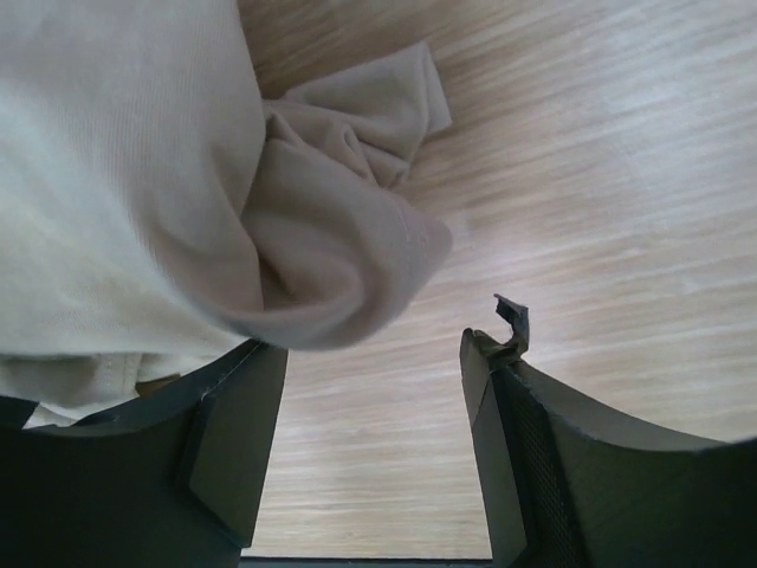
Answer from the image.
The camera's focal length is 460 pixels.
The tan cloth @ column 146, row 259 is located 7.4 centimetres from the end effector's fingertips.
